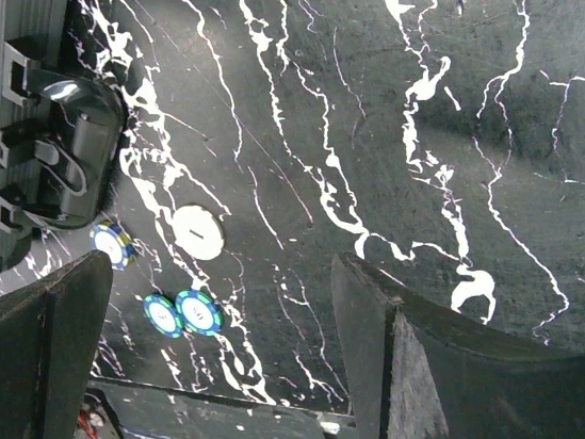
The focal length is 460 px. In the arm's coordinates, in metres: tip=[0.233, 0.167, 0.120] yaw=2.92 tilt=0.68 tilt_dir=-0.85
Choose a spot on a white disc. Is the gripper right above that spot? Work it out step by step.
White disc: at (196, 228)
Going straight down, the gripper lands at: (343, 154)
Gap right in the picture: about -0.093 m
Gap up in the picture: about -0.071 m
Picture right, in the arm's axes = (cos(yaw), sin(yaw)) = (cos(2.92), sin(2.92)) = (-0.976, 0.220)
Picture up, in the arm's axes = (-sin(yaw), cos(yaw)) = (-0.220, -0.976)
Move = gap right * picture right + gap up * picture up = -0.093 * (-0.976, 0.220) + (-0.071) * (-0.220, -0.976) = (0.106, 0.049) m
Goal = tip + move = (0.233, 0.167) + (0.106, 0.049) = (0.339, 0.216) m
Distance to move = sqrt(0.106^2 + 0.049^2) = 0.117 m
Lined up (within 0.02 m)? 0.117 >= 0.02, so no
